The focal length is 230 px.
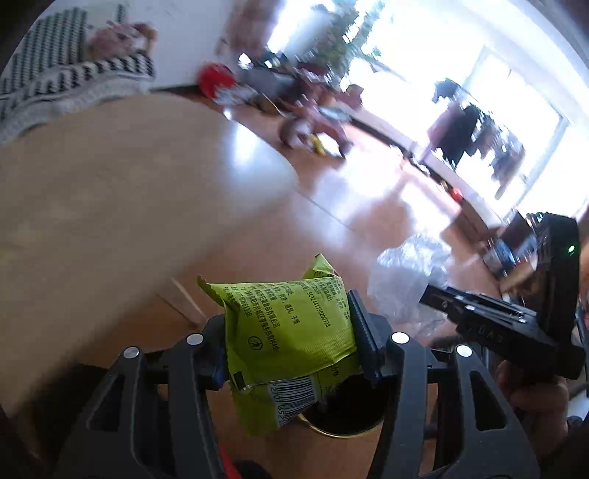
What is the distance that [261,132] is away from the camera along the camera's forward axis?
1.503 m

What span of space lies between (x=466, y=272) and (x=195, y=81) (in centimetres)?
286.2

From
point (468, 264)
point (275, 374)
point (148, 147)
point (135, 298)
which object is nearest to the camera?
point (275, 374)

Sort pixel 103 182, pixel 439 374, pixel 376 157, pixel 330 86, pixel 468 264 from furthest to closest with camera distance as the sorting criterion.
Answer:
pixel 376 157
pixel 468 264
pixel 330 86
pixel 103 182
pixel 439 374

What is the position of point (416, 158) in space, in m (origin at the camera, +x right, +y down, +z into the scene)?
(1.597, -1.075, 2.546)

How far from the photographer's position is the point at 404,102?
2231 millimetres

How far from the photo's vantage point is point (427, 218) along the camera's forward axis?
5.283 feet

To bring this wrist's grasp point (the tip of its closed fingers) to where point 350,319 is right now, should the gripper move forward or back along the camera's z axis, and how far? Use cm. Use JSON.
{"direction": "back", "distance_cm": 3.3}

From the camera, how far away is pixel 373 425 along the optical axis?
291mm

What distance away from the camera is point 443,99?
5.980 feet

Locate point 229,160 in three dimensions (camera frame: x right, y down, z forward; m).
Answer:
(-0.093, -0.113, 0.298)

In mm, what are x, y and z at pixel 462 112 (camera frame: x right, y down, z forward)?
(1718, -1310, 1577)

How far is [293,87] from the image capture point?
201.1 cm

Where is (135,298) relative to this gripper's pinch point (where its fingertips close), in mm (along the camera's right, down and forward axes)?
(-120, 9, 4)

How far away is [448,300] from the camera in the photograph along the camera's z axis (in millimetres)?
155

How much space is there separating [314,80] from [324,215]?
82.6 centimetres

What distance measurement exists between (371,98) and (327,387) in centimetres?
320.8

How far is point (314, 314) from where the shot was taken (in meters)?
0.092

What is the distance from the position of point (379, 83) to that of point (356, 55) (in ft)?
1.656

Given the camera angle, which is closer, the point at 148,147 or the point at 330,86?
the point at 148,147

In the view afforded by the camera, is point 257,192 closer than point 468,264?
Yes

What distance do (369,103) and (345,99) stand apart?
1.488m

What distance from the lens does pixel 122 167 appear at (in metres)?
0.211

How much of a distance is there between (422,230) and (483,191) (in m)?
1.766

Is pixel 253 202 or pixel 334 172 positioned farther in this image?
pixel 334 172

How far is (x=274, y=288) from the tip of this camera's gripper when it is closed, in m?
0.038

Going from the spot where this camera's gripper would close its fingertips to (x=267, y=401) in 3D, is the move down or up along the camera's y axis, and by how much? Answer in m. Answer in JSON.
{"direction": "down", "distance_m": 0.033}
